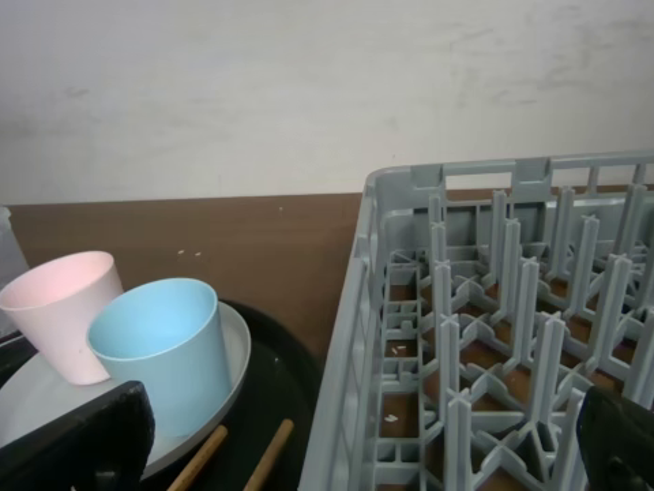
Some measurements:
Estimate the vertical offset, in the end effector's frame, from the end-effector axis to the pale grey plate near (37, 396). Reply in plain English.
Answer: Go 17.6cm down.
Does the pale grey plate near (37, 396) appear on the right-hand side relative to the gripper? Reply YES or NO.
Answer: NO
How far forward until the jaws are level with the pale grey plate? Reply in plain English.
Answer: About 18.5cm.
